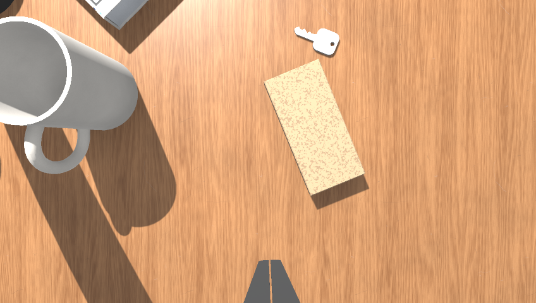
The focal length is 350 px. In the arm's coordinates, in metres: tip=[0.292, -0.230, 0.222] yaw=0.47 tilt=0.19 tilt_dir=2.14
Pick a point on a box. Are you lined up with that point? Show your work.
Box: pixel (314, 127)
Going straight down, the gripper lands at: (270, 190)
Offset right in the picture ≈ 0.042 m
Offset up in the picture ≈ 0.059 m
Picture right, in the arm's axes = (cos(yaw), sin(yaw)) = (cos(0.47), sin(0.47)) = (0.892, 0.453)
Picture up, in the arm's axes = (-sin(yaw), cos(yaw)) = (-0.453, 0.892)
Move = offset right × picture right + offset up × picture up = 0.042 × (0.892, 0.453) + 0.059 × (-0.453, 0.892) = (0.011, 0.072) m
Goal = tip + move = (0.292, -0.230) + (0.011, 0.072) = (0.303, -0.158) m
Length of the move = √(0.011² + 0.072²) = 0.073 m
Lined up (within 0.02 m)? 0.073 ≥ 0.02, so no
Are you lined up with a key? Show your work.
Key: pixel (320, 40)
Going straight down, the gripper lands at: (270, 190)
Offset right in the picture ≈ 0.053 m
Offset up in the picture ≈ 0.142 m
Picture right, in the arm's axes = (cos(yaw), sin(yaw)) = (cos(0.47), sin(0.47)) = (0.892, 0.453)
Picture up, in the arm's axes = (-sin(yaw), cos(yaw)) = (-0.453, 0.892)
Move = offset right × picture right + offset up × picture up = 0.053 × (0.892, 0.453) + 0.142 × (-0.453, 0.892) = (-0.017, 0.151) m
Goal = tip + move = (0.292, -0.230) + (-0.017, 0.151) = (0.275, -0.079) m
Length of the move = √((-0.017)² + 0.151²) = 0.152 m
Lined up (within 0.02 m)? 0.152 ≥ 0.02, so no
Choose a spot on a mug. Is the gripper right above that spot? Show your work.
Mug: pixel (43, 83)
Going straight down, the gripper lands at: (270, 190)
Offset right in the picture ≈ -0.191 m
Offset up in the picture ≈ 0.106 m
Picture right, in the arm's axes = (cos(yaw), sin(yaw)) = (cos(0.47), sin(0.47)) = (0.892, 0.453)
Picture up, in the arm's axes = (-sin(yaw), cos(yaw)) = (-0.453, 0.892)
Move = offset right × picture right + offset up × picture up = -0.191 × (0.892, 0.453) + 0.106 × (-0.453, 0.892) = (-0.218, 0.008) m
Goal = tip + move = (0.292, -0.230) + (-0.218, 0.008) = (0.074, -0.222) m
Length of the move = √((-0.218)² + 0.008²) = 0.218 m
Lined up (within 0.02 m)? 0.218 ≥ 0.02, so no
